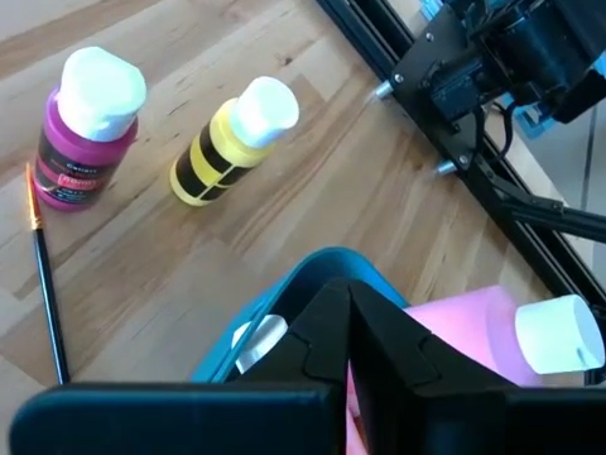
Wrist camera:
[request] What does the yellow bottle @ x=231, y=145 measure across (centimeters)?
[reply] I'd estimate 3.1cm.
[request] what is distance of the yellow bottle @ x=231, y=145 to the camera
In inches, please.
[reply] Its depth is about 7.8in.
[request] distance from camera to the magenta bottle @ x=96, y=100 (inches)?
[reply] Somewhere near 5.5in.
